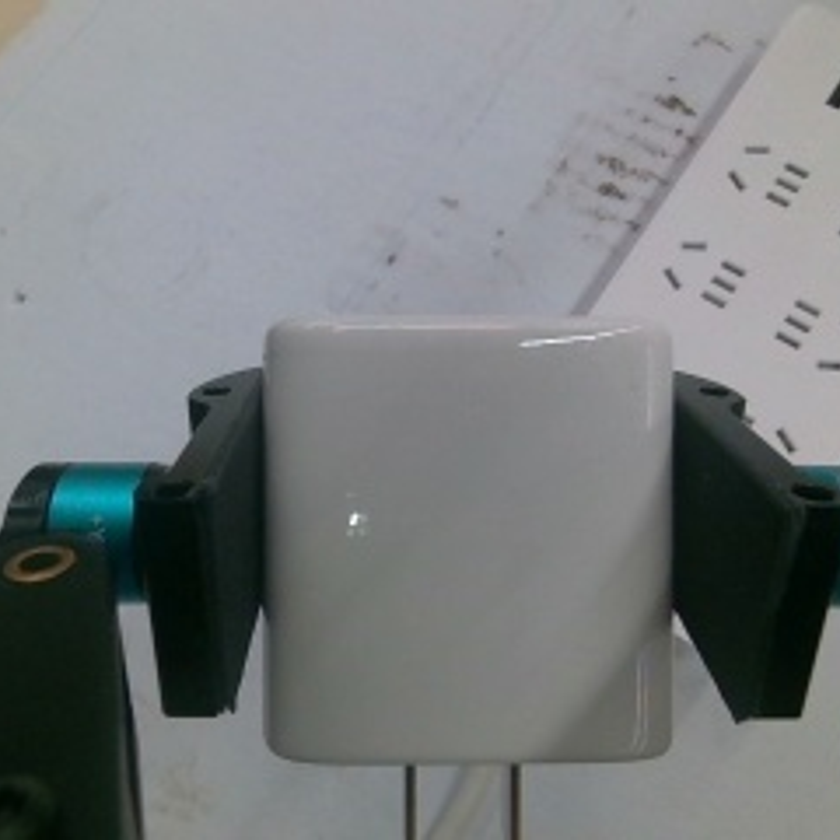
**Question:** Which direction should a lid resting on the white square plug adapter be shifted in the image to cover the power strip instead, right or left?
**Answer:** Right.

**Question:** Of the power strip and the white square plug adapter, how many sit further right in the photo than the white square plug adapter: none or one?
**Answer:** One.

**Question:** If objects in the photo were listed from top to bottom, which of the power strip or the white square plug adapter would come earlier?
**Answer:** The power strip.

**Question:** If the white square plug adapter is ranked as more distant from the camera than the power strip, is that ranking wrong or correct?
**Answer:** Wrong.

